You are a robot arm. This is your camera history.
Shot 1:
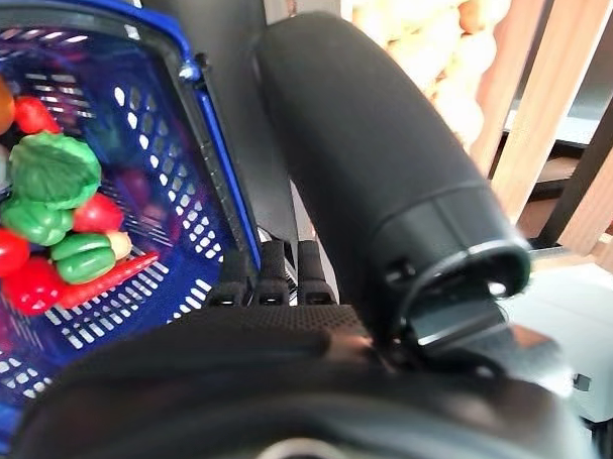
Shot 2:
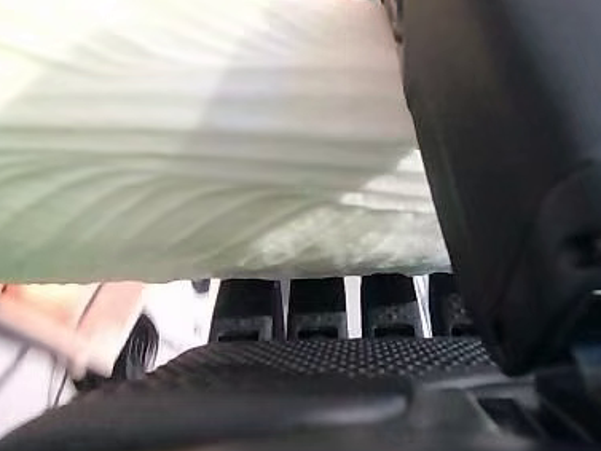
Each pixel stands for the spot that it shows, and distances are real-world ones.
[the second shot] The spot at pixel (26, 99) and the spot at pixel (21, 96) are 0.001 metres apart.
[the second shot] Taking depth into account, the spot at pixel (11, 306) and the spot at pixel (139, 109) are 0.397 metres apart.
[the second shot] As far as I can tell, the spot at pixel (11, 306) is 0.440 metres from the camera.
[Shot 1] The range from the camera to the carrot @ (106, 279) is 0.491 metres.
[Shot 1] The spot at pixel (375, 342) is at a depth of 0.069 metres.
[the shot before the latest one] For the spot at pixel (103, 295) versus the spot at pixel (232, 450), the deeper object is the spot at pixel (103, 295).
